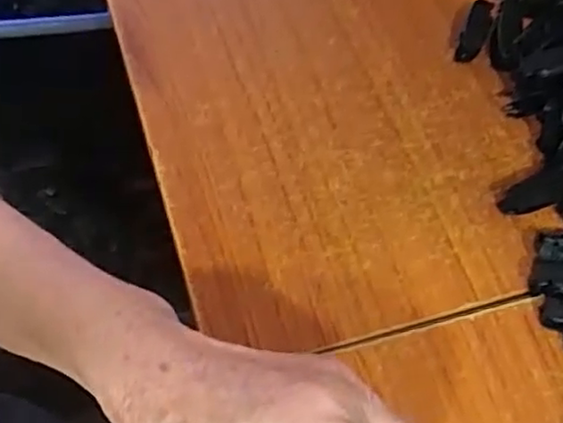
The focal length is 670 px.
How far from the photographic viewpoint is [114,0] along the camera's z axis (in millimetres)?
489

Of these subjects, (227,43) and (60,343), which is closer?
(60,343)

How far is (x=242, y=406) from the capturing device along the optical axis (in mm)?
218

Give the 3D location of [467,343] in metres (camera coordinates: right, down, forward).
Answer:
(0.104, 0.074, 0.372)

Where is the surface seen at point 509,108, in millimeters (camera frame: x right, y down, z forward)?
(153, -69, 459)

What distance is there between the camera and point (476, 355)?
36.9 cm

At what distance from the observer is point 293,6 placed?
49.1 cm

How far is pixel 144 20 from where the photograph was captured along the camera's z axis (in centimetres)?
48.5

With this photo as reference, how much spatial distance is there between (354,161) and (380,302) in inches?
3.84

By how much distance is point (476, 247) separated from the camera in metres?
0.40

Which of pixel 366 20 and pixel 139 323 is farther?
pixel 366 20

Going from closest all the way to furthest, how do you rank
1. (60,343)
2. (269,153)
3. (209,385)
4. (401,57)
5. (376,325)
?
(209,385) → (60,343) → (376,325) → (269,153) → (401,57)

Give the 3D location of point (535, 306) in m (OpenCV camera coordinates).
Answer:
(0.145, 0.055, 0.384)

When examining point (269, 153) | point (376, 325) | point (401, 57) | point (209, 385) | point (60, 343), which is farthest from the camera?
point (401, 57)

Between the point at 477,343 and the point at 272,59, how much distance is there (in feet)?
0.76

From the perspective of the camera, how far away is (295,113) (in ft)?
1.46

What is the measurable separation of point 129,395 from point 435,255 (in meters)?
0.22

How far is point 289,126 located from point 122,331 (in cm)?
22.6

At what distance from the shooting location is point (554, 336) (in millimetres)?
376

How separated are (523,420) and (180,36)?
335 millimetres

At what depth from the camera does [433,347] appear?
370 mm

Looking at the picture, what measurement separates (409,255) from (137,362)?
20.7 centimetres

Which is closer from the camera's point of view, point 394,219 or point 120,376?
point 120,376
